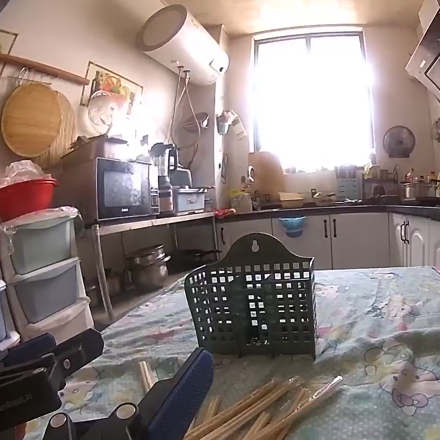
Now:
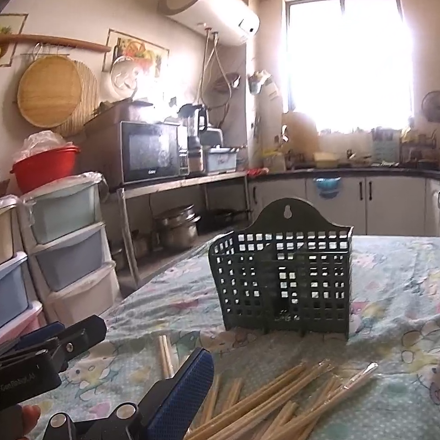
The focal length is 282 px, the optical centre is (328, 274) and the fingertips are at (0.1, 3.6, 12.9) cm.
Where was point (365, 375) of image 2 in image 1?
[332, 387]
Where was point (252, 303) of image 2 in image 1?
[225, 330]
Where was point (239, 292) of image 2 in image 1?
[212, 320]
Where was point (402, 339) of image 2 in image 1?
[365, 355]
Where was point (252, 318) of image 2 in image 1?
[226, 344]
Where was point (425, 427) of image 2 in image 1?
[390, 426]
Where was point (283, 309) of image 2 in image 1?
[254, 337]
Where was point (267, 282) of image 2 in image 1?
[238, 310]
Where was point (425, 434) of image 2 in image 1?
[391, 432]
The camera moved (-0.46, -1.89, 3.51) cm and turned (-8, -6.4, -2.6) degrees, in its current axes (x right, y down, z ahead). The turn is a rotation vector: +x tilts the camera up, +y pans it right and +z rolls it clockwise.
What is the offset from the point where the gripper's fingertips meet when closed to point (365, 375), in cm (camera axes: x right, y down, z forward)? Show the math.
In image 1: (332, 387)
Lens distortion: small
Corrected for the turn = (332, 387) rotated by (8, 6.4, 2.6) degrees = (359, 345)
Disparity in y = 345 - 375 = -30 px
Pixels from centre = 345 - 274 = 71 px
Depth = (focal length * move down - pixels from centre * move ahead) / disparity = (282 * (-1.89) - 71 * 3.51) / (-30) = (-532.98 - 249.21) / (-30) = -782.19 / (-30) = 26.1 cm
Right of the camera ~ 3.6 cm
Down from the camera ~ 9.8 cm
Offset = (right, down, depth) - fingertips = (3.6, 9.8, 26.1) - (0.1, 3.6, 12.9) = (3.5, 6.2, 13.2) cm
Between the fingers? no
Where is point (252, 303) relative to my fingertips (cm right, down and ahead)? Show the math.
In image 1: (225, 330)
Lens distortion: too large to triangulate
Depth by eye ~ 35.2 cm
Right of the camera ~ -9.8 cm
Down from the camera ~ 3.7 cm
Offset = (right, down, depth) - fingertips = (-9.8, 3.7, 35.2) - (0.1, 3.6, 12.9) = (-9.9, 0.1, 22.3) cm
Between the fingers? no
